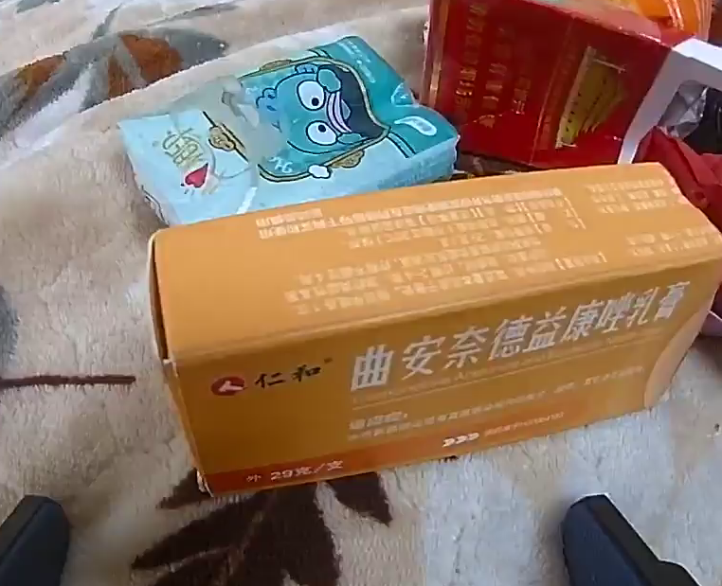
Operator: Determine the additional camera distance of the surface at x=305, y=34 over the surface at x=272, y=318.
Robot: 0.126 m
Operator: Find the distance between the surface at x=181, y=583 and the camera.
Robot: 0.087 m
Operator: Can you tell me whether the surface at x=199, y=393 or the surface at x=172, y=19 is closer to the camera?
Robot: the surface at x=199, y=393
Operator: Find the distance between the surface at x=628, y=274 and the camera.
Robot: 0.081 m
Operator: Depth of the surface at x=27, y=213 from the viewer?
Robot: 0.138 m
